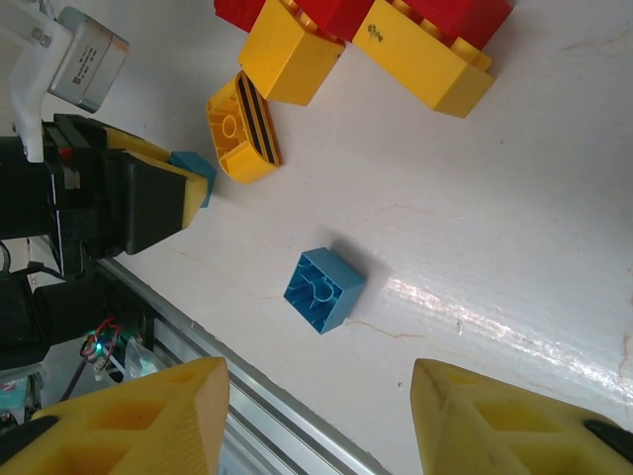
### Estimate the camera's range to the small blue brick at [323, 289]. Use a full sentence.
The small blue brick at [323, 289] has a depth from the camera of 0.21 metres.

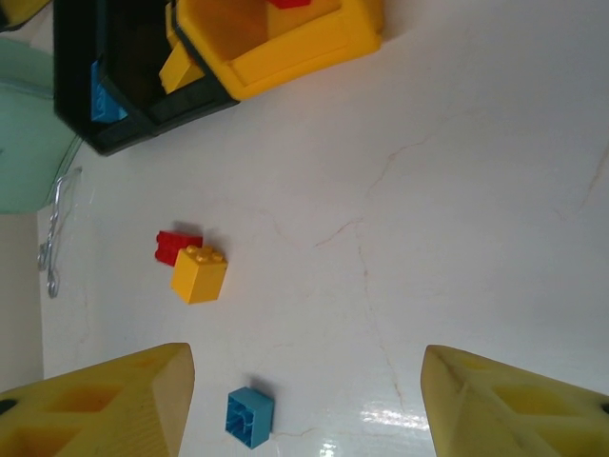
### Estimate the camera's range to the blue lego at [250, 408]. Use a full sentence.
The blue lego at [250, 408] has a depth from the camera of 0.28 metres.

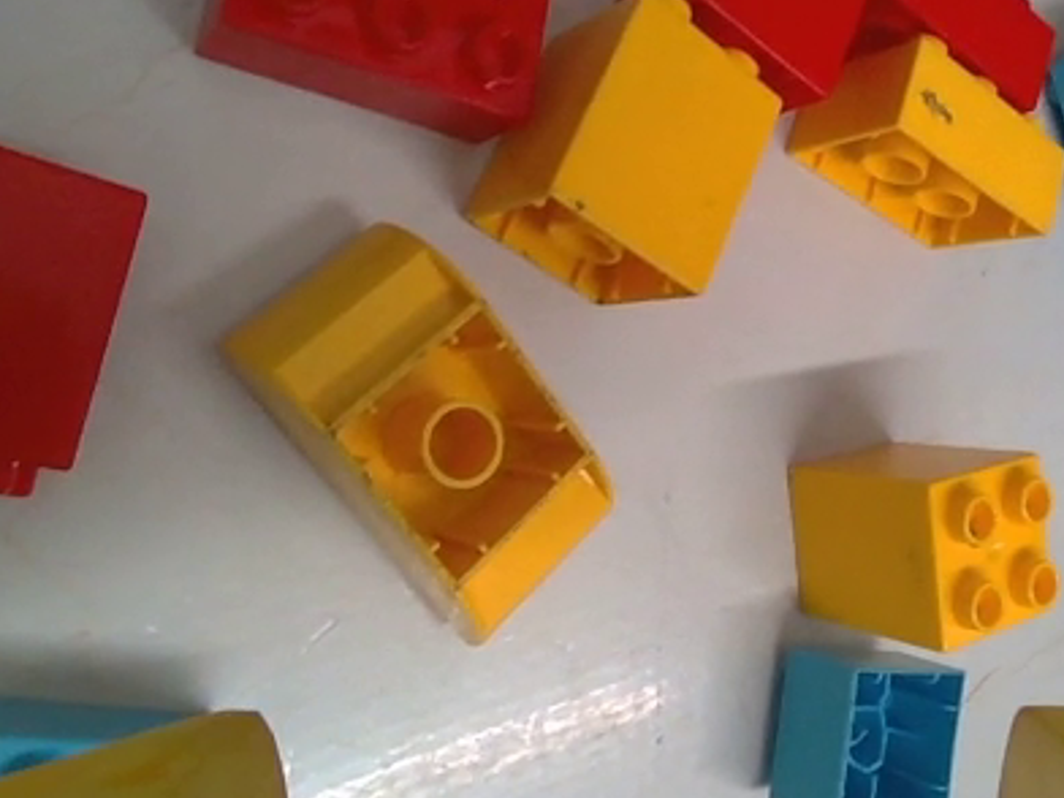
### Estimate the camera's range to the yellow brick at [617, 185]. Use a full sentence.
The yellow brick at [617, 185] has a depth from the camera of 0.16 metres.

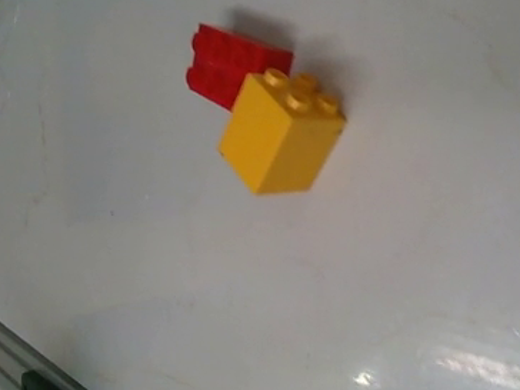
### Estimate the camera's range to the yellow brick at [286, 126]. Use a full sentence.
The yellow brick at [286, 126] has a depth from the camera of 0.21 metres.

